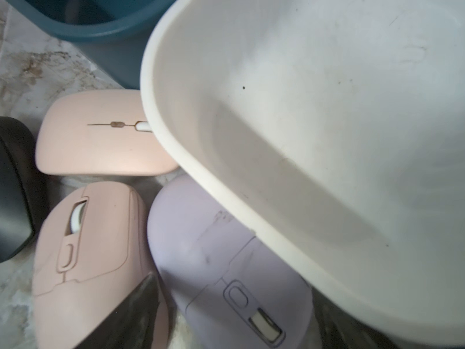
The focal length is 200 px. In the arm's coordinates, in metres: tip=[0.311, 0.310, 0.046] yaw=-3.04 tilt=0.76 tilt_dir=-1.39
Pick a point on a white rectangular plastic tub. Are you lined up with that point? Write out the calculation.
White rectangular plastic tub: pixel (336, 113)
Where the gripper would land, going straight down: (237, 285)
Error right in the picture ≈ 0.067 m
Error up in the picture ≈ 0.100 m
Picture right, in the arm's axes = (cos(yaw), sin(yaw)) = (cos(-3.04), sin(-3.04)) = (-0.995, -0.101)
Picture up, in the arm's axes = (-sin(yaw), cos(yaw)) = (0.101, -0.995)
Move = error right × picture right + error up × picture up = 0.067 × (-0.995, -0.101) + 0.100 × (0.101, -0.995) = (-0.057, -0.106) m
Target = tip + move = (0.311, 0.310) + (-0.057, -0.106) = (0.254, 0.204) m
Distance to move = √((-0.057)² + (-0.106)²) = 0.120 m
Lined up (within 0.02 m)? 0.120 ≥ 0.02, so no
